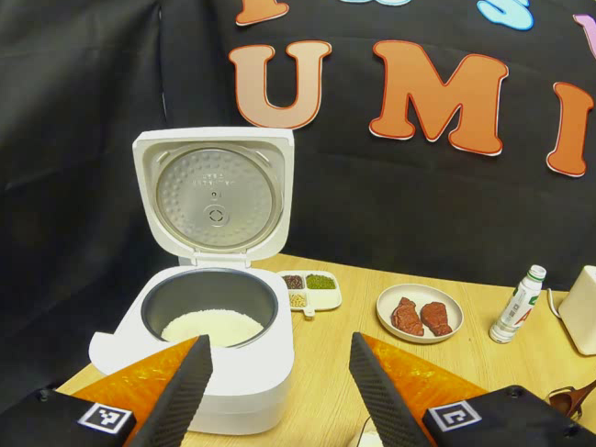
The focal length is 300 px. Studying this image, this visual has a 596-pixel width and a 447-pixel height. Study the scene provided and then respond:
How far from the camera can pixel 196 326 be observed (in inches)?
18.67

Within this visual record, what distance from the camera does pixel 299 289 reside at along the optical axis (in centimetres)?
70.4

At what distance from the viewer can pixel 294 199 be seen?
883mm

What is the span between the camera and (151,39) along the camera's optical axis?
0.773 metres

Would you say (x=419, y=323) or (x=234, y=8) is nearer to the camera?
(x=419, y=323)

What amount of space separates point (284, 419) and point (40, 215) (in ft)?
2.552

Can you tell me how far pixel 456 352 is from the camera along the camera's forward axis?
1.613ft

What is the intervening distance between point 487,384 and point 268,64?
1071mm

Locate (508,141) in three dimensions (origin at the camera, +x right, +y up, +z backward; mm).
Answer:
(548, 235, -588)

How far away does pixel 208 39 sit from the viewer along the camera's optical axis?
79.6 centimetres

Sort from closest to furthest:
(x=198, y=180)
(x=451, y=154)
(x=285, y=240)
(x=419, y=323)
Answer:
(x=198, y=180), (x=285, y=240), (x=419, y=323), (x=451, y=154)

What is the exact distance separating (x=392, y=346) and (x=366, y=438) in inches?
12.49

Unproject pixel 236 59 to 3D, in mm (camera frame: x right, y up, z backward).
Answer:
(-189, 610, -803)

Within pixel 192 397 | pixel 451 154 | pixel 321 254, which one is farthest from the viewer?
pixel 321 254

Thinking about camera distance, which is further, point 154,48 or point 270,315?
point 154,48

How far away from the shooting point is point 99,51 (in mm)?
587

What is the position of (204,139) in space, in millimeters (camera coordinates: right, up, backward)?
(-132, 138, -388)

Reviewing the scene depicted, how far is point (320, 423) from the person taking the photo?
0.341 m

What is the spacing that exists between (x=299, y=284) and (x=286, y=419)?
410 millimetres

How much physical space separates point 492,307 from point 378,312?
0.344m

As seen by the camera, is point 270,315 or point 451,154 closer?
point 270,315

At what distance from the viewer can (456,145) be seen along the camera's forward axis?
2.123ft

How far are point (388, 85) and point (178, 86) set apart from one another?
0.734 meters
